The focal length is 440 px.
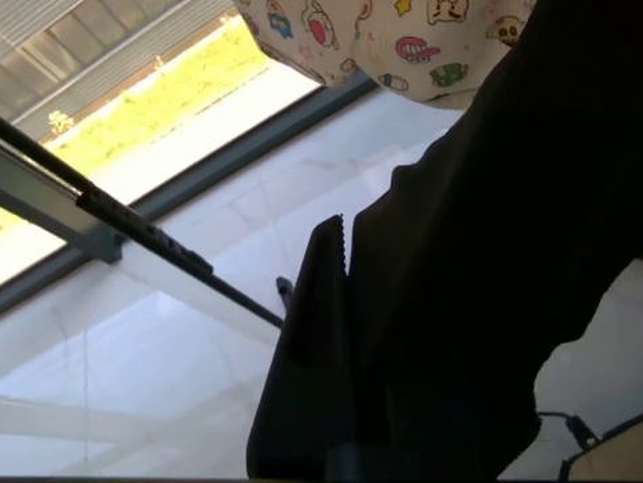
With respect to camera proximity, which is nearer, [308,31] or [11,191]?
[308,31]

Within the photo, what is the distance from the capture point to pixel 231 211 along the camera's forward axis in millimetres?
1515

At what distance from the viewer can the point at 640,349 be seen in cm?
93.1

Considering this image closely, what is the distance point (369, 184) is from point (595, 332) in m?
0.705

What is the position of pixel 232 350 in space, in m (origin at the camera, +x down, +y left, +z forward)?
(0.316, 0.259, 1.254)

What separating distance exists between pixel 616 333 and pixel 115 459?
4.378 feet

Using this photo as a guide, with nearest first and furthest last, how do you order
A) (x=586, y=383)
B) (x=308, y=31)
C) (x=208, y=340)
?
(x=308, y=31)
(x=586, y=383)
(x=208, y=340)

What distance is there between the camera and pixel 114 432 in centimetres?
127.5

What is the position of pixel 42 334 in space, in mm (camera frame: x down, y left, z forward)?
(342, 1025, 1564)

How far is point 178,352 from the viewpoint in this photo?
51.85 inches

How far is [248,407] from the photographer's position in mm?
1157

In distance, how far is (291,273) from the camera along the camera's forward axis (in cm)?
130.9

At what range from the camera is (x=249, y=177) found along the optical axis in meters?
1.555

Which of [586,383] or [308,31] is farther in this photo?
[586,383]

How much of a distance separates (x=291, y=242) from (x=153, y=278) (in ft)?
1.673

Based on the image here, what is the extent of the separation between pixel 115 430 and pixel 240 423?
0.428 m

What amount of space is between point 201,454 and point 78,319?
28.68 inches

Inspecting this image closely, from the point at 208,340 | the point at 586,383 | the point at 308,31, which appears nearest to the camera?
the point at 308,31

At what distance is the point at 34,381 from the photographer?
4.868 ft

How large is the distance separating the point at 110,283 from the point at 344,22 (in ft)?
4.365

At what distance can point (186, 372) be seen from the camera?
1276 mm

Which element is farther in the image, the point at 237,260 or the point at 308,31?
the point at 237,260

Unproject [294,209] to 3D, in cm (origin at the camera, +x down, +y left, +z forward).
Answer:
(-10.0, 9.2, 141.8)
